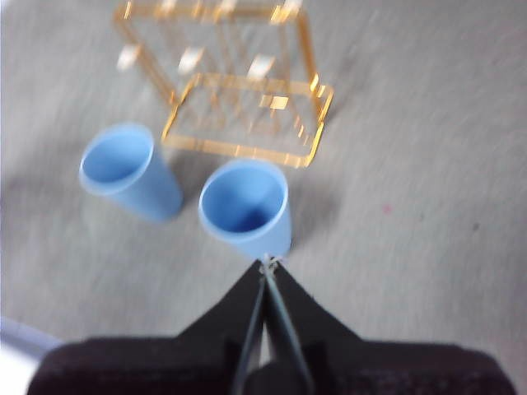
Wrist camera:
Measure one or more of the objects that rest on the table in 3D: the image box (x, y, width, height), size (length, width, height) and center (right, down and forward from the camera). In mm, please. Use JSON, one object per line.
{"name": "blue plastic cup", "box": [79, 123, 104, 99], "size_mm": [84, 83, 100], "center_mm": [-148, -20, 448]}

